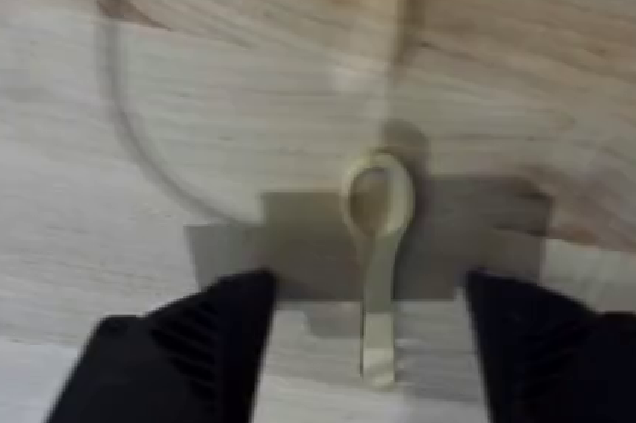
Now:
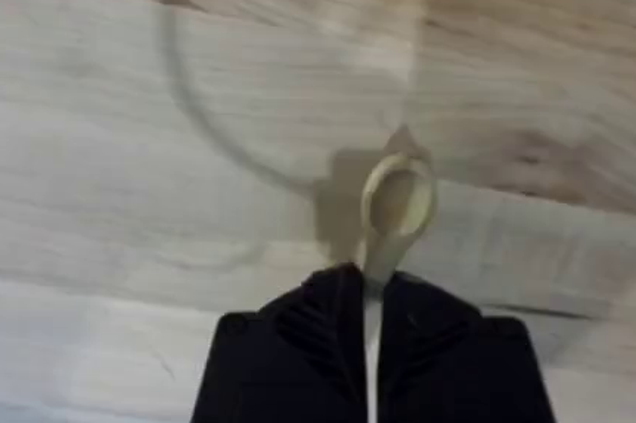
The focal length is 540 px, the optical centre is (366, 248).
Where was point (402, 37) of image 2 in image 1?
[394, 60]
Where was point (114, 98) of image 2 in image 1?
[65, 126]
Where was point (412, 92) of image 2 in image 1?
[405, 121]
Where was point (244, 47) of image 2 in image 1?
[213, 71]
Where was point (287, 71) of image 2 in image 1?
[262, 97]
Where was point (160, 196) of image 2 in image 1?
[120, 236]
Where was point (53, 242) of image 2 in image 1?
[0, 286]
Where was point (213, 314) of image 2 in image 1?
hidden
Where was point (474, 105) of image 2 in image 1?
[474, 136]
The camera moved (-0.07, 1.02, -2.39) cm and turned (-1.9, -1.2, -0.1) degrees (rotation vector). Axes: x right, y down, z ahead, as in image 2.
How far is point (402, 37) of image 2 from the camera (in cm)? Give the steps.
Same point in image 1: (394, 60)
Lens distortion: small
With the camera's turn undone = (394, 60) rotated by (1.9, 1.2, 0.1) degrees = (406, 39)
Parallax in x = 406 − 402 = 4 px, too small to triangulate
Depth by eye ≈ 18.3 cm
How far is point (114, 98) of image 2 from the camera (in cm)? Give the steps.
Same point in image 1: (65, 126)
Lens distortion: small
With the camera's turn undone = (65, 126) rotated by (1.9, 1.2, 0.1) degrees = (78, 108)
Parallax in x = 78 − 114 = -36 px
Pixels from centre = 78 − 366 = -288 px
Depth = (focal length × move right − pixels from centre × move ahead) ÷ parallax = (540 × (-0.07) − (-288) × (-2.39)) ÷ (-36) = (-37.8 − 688.32) ÷ (-36) = -726.12 ÷ (-36) = 20.2 cm
